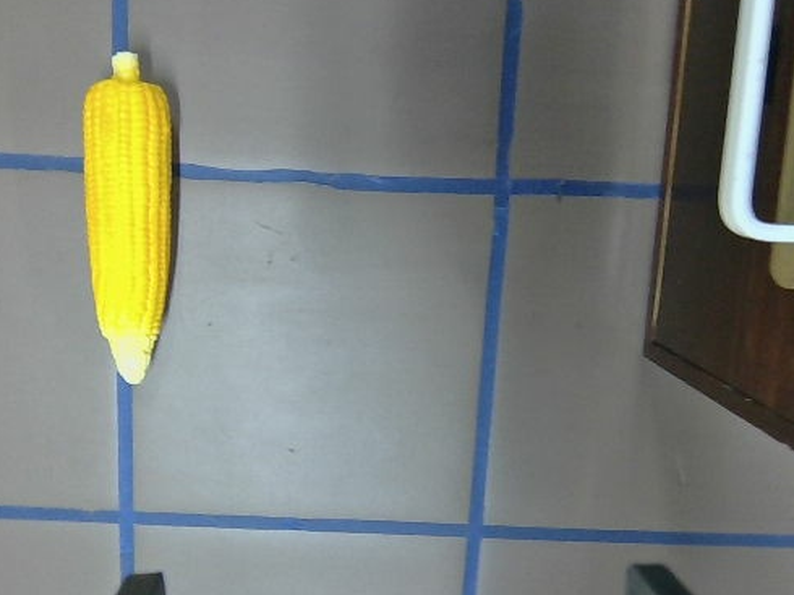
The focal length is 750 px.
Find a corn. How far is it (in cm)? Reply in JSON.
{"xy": [127, 125], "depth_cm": 42.6}
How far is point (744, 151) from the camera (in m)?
0.32
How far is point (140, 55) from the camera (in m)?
0.46
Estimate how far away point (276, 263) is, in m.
0.49
